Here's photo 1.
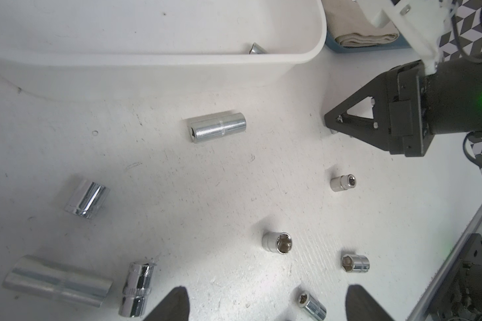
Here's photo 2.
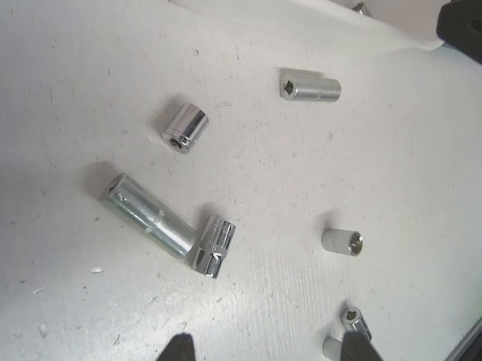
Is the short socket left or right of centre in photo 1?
right
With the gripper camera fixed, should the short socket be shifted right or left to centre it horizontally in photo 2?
left
